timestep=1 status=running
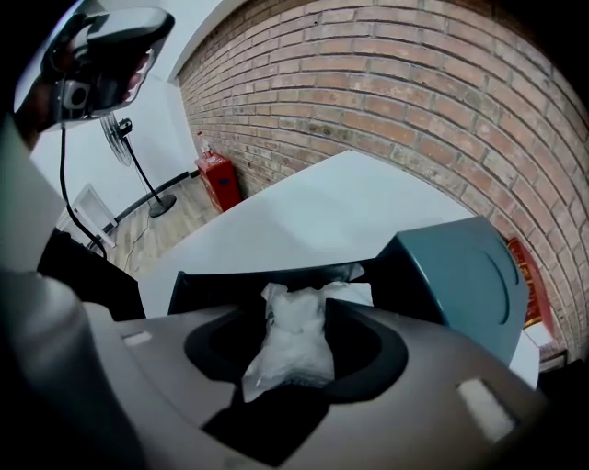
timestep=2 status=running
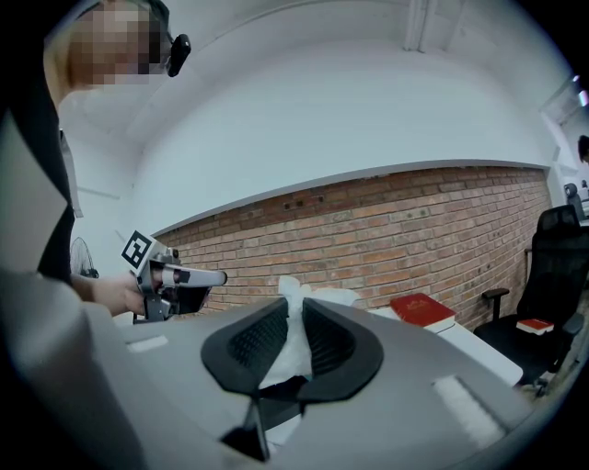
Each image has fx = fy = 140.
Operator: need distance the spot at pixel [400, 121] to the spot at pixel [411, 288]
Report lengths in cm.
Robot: Approx. 87.8 cm
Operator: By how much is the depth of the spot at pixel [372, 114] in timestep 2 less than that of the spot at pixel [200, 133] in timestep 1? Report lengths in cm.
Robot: 14.1 cm
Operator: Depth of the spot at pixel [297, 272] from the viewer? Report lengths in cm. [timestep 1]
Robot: Approx. 10.3 cm
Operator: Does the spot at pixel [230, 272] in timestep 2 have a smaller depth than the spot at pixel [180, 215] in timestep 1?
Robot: Yes
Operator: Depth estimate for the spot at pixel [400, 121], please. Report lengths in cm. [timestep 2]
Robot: Approx. 51.0 cm
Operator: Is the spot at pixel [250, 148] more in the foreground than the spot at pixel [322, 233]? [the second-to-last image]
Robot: No
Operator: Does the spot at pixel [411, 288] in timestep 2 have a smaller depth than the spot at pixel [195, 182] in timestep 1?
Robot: Yes
